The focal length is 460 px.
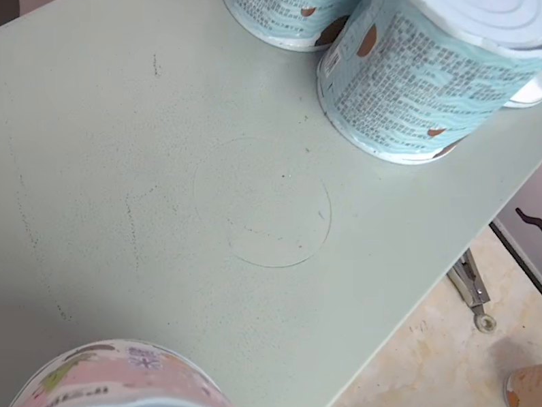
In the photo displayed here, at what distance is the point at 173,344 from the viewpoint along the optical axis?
0.159m

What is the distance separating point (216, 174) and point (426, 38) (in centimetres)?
8.7

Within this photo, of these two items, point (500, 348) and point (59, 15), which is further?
point (500, 348)

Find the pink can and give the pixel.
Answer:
(120, 386)

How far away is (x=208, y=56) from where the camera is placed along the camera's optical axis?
0.768 ft

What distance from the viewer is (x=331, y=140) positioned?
0.236m

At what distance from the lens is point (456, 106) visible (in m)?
0.217

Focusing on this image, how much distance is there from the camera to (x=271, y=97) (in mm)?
236

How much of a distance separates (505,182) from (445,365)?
0.430 m

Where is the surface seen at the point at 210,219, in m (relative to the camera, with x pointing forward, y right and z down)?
(0.190, -0.025, 0.006)

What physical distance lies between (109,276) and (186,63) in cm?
11.1

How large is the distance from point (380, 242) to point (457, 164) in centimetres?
6.4

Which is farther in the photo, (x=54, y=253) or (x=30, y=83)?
(x=30, y=83)

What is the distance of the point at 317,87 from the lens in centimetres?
24.9

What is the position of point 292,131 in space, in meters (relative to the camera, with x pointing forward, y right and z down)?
(0.230, 0.007, -0.031)

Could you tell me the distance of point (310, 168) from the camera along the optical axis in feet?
0.732

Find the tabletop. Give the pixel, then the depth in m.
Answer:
[35, 153], 0.174 m

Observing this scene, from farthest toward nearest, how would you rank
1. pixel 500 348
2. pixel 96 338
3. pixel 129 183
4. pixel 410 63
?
pixel 500 348
pixel 410 63
pixel 129 183
pixel 96 338

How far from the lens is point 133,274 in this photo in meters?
0.166
